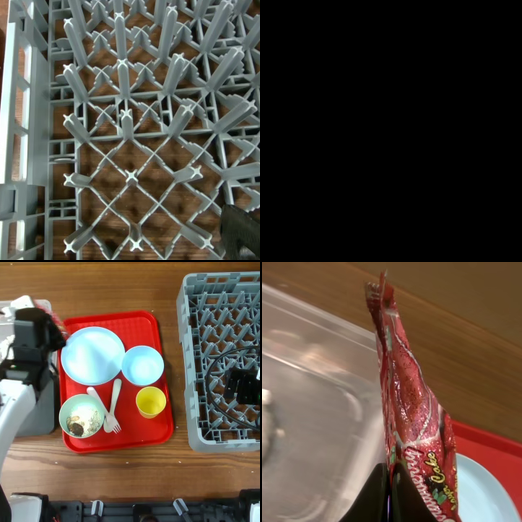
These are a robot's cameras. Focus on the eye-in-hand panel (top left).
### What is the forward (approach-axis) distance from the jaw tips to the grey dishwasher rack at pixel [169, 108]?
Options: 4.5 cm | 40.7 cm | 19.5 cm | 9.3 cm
19.5 cm

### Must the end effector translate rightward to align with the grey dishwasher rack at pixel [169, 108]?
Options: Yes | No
Yes

